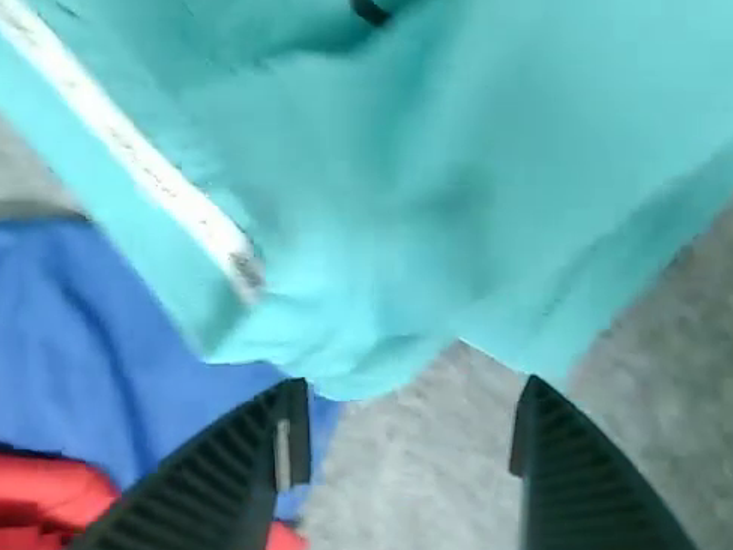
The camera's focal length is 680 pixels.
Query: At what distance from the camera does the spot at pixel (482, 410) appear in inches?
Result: Roughly 8.3 in.
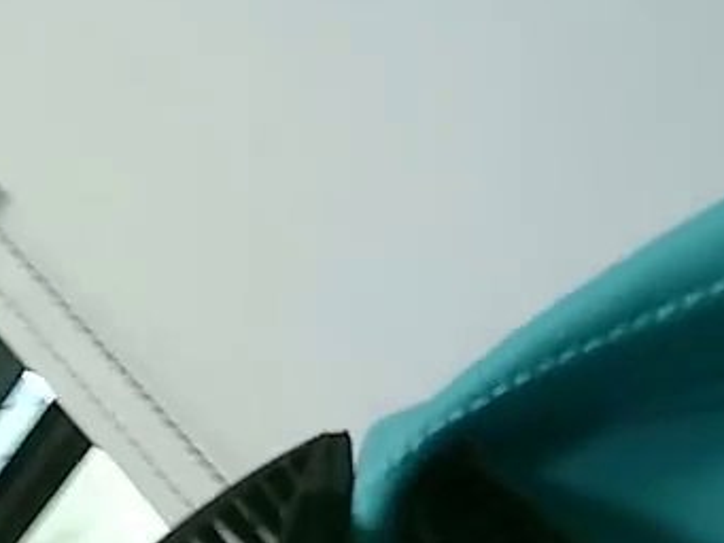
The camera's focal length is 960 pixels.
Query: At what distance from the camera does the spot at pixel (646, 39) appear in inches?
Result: Roughly 18.2 in.
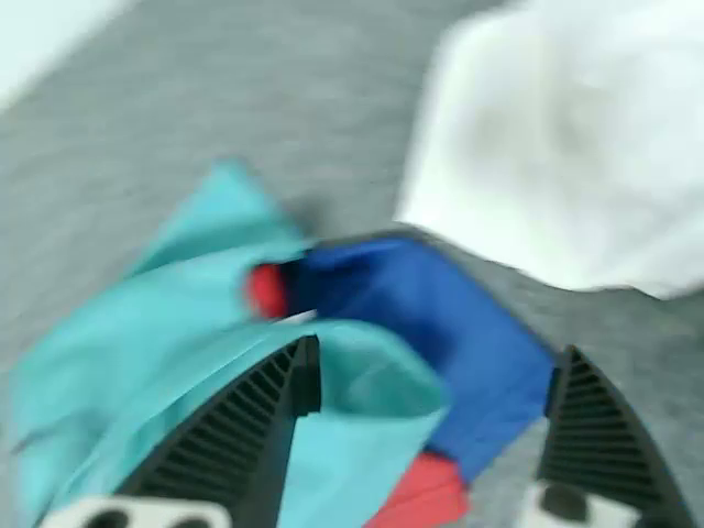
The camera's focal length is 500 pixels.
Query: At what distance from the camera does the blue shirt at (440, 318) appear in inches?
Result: Roughly 9.8 in.
